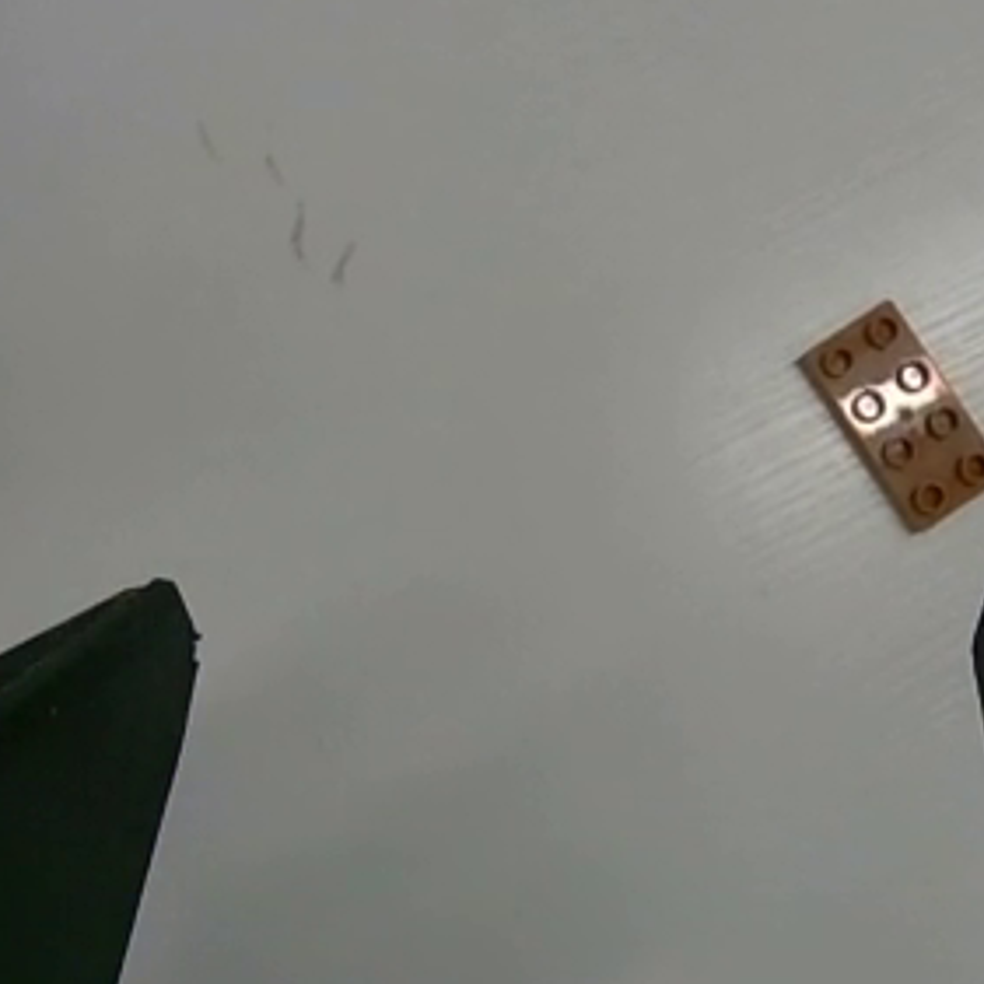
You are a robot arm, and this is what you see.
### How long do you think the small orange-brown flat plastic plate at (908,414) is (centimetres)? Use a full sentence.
Lengthwise, the small orange-brown flat plastic plate at (908,414) comes in at around 6.3 centimetres.

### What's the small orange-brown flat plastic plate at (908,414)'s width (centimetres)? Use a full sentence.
The physical width of the small orange-brown flat plastic plate at (908,414) comes out to 3.5 centimetres.

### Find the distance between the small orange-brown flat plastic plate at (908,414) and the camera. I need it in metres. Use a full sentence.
The distance from the camera to the small orange-brown flat plastic plate at (908,414) is 0.409 metres.

